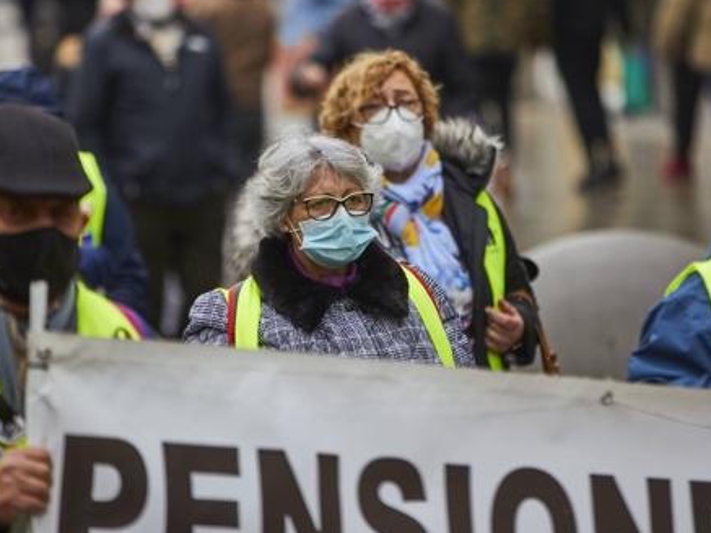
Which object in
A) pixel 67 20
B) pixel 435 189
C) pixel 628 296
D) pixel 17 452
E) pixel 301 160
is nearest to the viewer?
pixel 17 452

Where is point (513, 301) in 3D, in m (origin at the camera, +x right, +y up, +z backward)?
(0.45, -0.10, -6.81)

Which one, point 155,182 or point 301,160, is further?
point 155,182

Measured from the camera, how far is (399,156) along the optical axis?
6.92 metres

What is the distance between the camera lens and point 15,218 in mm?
4690

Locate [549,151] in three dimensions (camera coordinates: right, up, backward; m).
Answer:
(1.53, 0.91, -18.99)

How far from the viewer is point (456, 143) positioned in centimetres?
711

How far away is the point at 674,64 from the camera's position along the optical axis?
1616 centimetres

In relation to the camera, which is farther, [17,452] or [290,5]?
[290,5]

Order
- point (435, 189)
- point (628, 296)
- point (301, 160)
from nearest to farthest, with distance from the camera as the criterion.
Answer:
point (301, 160), point (435, 189), point (628, 296)

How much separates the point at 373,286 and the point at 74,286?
0.93 metres

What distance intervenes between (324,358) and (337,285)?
0.84 metres

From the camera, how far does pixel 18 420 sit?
186 inches

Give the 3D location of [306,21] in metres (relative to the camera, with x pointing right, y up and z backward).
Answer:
(-0.32, 1.60, -15.73)

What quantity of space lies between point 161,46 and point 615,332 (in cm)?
251

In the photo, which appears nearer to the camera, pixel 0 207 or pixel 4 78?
pixel 0 207

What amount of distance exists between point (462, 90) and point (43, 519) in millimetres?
7224

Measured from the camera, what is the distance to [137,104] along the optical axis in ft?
34.3

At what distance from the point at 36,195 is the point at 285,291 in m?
1.06

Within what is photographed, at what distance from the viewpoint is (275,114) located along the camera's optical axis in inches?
835

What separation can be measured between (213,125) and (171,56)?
0.46m

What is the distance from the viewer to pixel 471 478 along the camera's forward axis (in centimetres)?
491

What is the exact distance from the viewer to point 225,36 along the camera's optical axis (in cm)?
1400
